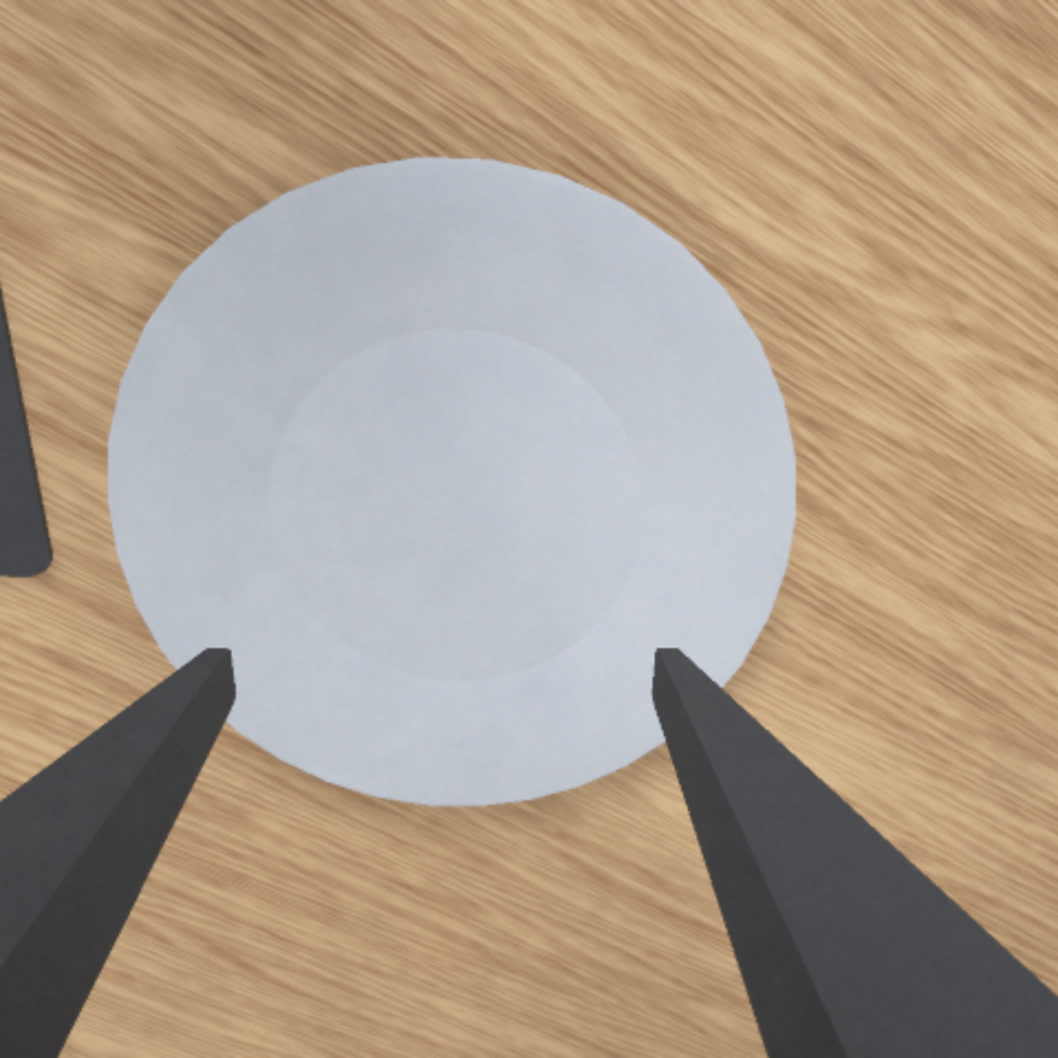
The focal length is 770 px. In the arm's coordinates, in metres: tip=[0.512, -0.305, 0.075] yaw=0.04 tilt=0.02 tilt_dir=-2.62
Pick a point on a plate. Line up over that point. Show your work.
Plate: pixel (450, 477)
Where the gripper would land: (466, 510)
Offset right in the picture: about -0.006 m
Offset up in the picture: about 0.012 m
Picture right, in the arm's axes = (cos(yaw), sin(yaw)) = (cos(0.04), sin(0.04)) = (0.999, 0.040)
Picture up, in the arm's axes = (-sin(yaw), cos(yaw)) = (-0.040, 0.999)
Move = offset right * picture right + offset up * picture up = -0.006 * (0.999, 0.040) + 0.012 * (-0.040, 0.999) = (-0.006, 0.012) m
New position = tip + move = (0.512, -0.305) + (-0.006, 0.012) = (0.506, -0.293) m
Distance to move = sqrt((-0.006)^2 + 0.012^2) = 0.013 m
Already lined up (within 0.02 m)? 0.013 < 0.02, so yes
